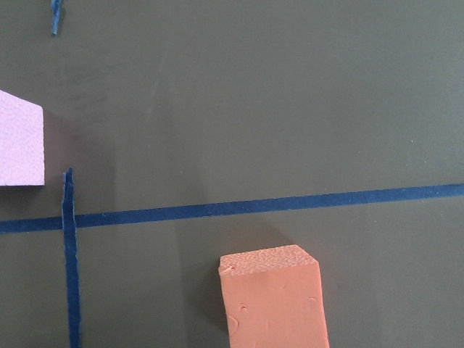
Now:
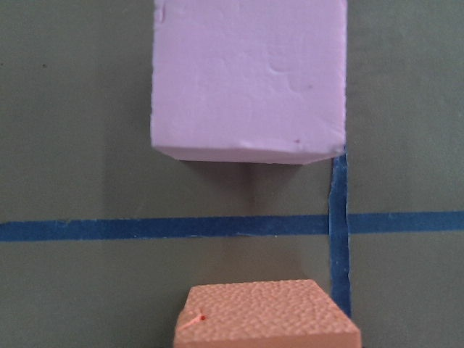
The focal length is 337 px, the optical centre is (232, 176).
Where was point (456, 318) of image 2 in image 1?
[149, 279]
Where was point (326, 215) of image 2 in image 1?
[60, 217]
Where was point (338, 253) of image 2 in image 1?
[69, 241]
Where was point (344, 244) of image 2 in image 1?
[73, 235]
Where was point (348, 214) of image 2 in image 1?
[74, 215]
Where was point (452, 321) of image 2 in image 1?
[147, 281]
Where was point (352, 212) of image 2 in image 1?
[77, 213]
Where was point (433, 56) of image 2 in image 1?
[129, 109]
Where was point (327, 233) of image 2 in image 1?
[61, 228]
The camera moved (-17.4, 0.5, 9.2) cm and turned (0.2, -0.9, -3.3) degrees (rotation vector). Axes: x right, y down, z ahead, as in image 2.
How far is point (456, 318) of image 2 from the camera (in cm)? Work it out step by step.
In image 1: (149, 279)
Lens distortion: small
Without the rotation = (149, 279) rotated by (-0.2, 0.9, 3.3) degrees = (149, 275)
Disparity in x = 149 - 456 = -307 px
Pixels from centre = 149 - 232 = -83 px
Depth = (focal length * move right - pixels from centre * move ahead) / disparity = (337 * (-17.4) - (-83) * 9.2) / (-307) = (-5863.8 - (-763.6)) / (-307) = -5100.2 / (-307) = 16.6 cm
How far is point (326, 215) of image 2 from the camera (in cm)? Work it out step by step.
In image 1: (60, 217)
Lens distortion: small
Without the rotation = (60, 217) rotated by (-0.2, 0.9, 3.3) degrees = (64, 208)
Disparity in x = 64 - 326 = -262 px
Pixels from centre = 64 - 232 = -168 px
Depth = (focal length * move right - pixels from centre * move ahead) / disparity = (337 * (-17.4) - (-168) * 9.2) / (-262) = (-5863.8 - (-1545.6)) / (-262) = -4318.2 / (-262) = 16.5 cm
